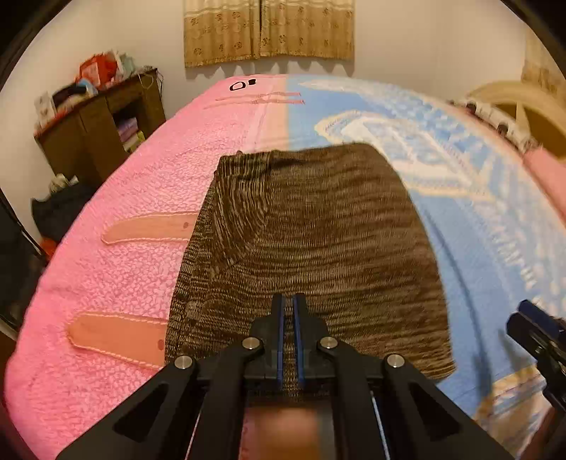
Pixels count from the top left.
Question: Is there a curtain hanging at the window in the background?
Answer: Yes, a short patterned curtain hangs there.

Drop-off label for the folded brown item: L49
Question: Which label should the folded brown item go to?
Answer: It should go to L49.

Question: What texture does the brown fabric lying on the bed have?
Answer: Ribbed, with rows of raised lines

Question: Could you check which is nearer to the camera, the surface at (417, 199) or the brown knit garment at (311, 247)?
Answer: brown knit garment at (311, 247)

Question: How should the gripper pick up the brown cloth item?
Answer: Pinch an edge gently and lift slowly

